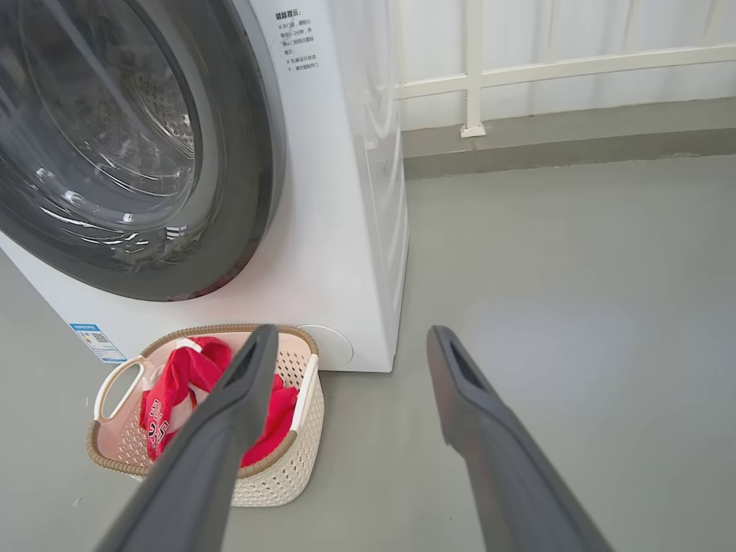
nearest to cam (the point at [140, 301]|the white railing at [586, 64]): The point at [140, 301]
direct distance the white railing at [586, 64]–the low grey kerb at [616, 130]: 21 cm
the low grey kerb at [616, 130] z distance from camera: 111 cm
range to the point at [447, 84]: 115 cm
greater camera distance (the point at [494, 372], the point at [354, 487]): The point at [494, 372]
